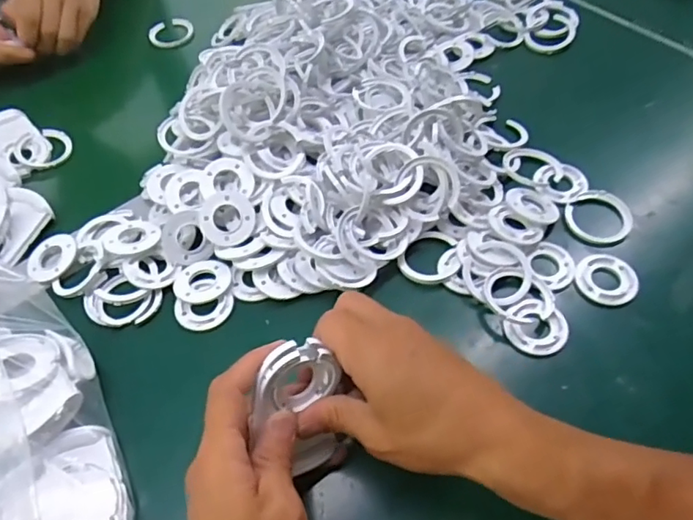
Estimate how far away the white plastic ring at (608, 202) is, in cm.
45.2
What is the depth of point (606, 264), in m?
0.414
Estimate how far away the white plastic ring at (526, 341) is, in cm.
39.7
